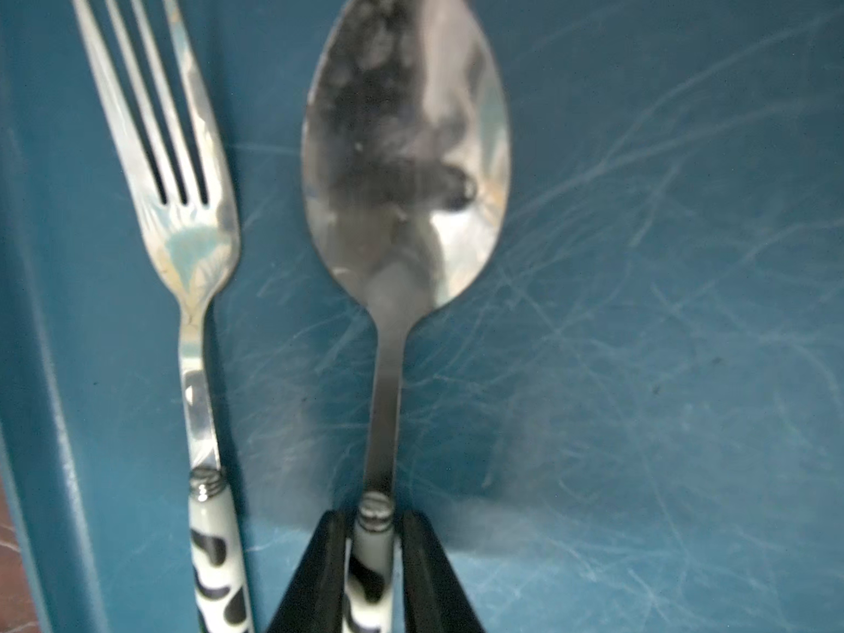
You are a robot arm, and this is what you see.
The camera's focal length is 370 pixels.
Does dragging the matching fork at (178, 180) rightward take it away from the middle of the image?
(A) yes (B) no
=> (B) no
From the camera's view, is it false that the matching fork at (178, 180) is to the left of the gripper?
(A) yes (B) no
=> (B) no
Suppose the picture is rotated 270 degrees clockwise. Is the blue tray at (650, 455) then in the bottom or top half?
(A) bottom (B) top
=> (B) top
